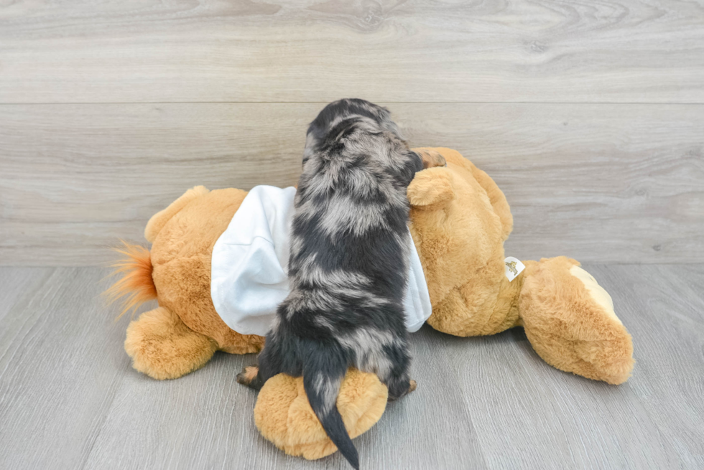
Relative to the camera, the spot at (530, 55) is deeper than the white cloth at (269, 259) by 0.117 metres.
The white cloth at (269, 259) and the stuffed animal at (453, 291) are 0.176 metres apart.
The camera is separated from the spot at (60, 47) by 0.636 metres.
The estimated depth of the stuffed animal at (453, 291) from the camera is 0.571 metres.
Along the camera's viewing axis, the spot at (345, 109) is 0.567 metres out.
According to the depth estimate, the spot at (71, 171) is 0.690 metres from the camera.
